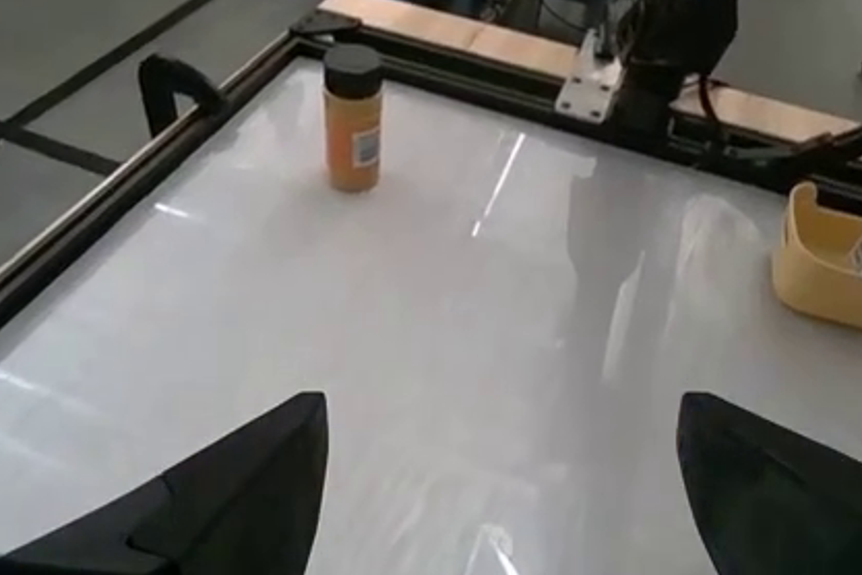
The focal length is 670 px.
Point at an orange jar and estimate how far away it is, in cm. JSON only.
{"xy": [354, 67], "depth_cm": 50.9}
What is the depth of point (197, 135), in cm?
60.2
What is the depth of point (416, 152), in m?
0.628
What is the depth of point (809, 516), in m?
0.074
